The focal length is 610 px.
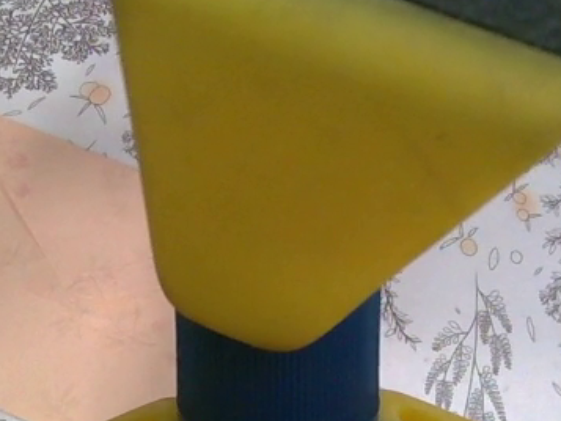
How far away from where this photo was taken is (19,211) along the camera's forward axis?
0.256 metres

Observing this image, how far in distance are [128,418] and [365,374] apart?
3.5cm

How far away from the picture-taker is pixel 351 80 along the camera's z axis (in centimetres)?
3.8

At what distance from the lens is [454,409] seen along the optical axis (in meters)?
0.248

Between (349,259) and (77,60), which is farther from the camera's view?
(77,60)

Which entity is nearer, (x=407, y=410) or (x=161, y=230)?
(x=161, y=230)

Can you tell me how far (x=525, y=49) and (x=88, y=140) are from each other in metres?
0.263

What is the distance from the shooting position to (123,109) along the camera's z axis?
287 mm

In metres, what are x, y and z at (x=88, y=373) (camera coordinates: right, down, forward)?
(-0.073, 0.062, 0.232)

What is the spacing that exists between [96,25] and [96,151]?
75mm

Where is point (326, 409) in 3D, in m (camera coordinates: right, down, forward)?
(0.005, 0.022, 0.067)

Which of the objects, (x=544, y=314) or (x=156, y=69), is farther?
(x=544, y=314)

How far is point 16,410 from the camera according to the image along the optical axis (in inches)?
8.78

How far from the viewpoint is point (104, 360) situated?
0.235m

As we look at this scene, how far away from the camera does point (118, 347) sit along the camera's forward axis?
238 millimetres

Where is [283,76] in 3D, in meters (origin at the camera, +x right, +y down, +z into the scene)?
(0.000, -0.008, 0.039)

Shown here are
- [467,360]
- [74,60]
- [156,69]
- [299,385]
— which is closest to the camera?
[156,69]

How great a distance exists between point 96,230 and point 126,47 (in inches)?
8.95

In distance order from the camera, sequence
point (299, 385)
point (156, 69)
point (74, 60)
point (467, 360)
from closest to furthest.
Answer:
1. point (156, 69)
2. point (299, 385)
3. point (467, 360)
4. point (74, 60)

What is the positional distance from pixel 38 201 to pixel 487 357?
0.661ft

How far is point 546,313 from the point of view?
27.2 cm

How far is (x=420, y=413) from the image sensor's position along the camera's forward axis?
8.3cm
